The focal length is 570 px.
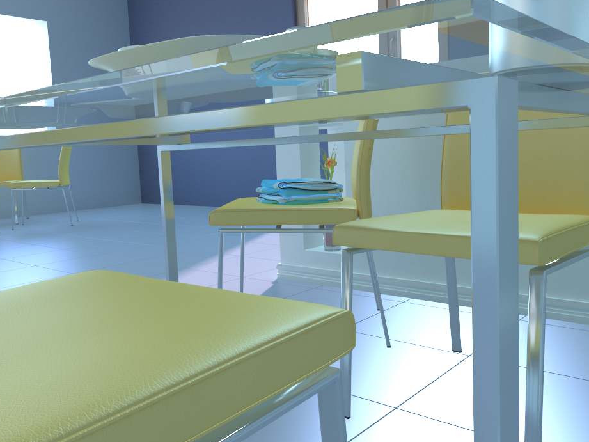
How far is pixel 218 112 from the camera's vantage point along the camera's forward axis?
435mm

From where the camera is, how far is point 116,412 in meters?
0.33

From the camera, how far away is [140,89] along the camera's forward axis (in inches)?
19.3

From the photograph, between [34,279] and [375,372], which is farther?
[34,279]

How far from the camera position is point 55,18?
232 inches

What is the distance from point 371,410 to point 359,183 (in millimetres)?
569

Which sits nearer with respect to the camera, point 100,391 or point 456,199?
point 100,391

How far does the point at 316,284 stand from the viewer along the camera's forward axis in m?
2.23

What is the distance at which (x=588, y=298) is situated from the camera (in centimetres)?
161

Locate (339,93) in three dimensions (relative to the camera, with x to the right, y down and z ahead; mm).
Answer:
(29, -82, 362)

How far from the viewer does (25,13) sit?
5.65 m

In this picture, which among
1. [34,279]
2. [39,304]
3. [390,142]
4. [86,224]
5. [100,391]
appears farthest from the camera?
[86,224]

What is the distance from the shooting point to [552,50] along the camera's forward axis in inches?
14.9

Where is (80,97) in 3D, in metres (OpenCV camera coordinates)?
(-0.20, -0.12, 0.53)

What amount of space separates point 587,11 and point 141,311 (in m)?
0.55

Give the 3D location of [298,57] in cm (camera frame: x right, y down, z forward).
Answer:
(0, -11, 36)

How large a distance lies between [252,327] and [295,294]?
1.66 meters

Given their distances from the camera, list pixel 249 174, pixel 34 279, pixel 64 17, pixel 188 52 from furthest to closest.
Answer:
1. pixel 64 17
2. pixel 249 174
3. pixel 34 279
4. pixel 188 52

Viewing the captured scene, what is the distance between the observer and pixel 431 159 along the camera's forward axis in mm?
1871

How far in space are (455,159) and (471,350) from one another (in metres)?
0.50

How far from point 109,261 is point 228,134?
293 centimetres

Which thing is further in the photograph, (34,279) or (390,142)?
(34,279)

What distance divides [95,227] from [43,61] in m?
2.48
